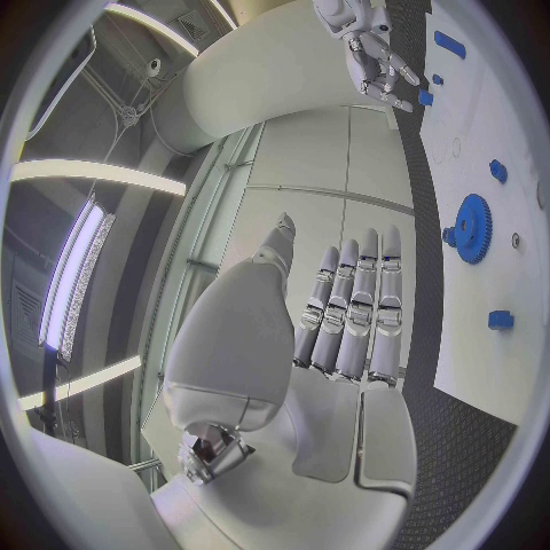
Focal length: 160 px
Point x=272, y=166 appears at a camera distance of 4.1 ft.
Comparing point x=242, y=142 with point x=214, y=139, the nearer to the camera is point x=214, y=139.
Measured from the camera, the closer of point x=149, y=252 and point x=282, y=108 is point x=282, y=108.
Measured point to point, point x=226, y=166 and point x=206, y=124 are 2.6 ft apart.
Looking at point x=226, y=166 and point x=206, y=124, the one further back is point x=226, y=166.
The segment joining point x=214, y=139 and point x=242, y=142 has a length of 2.4 ft.
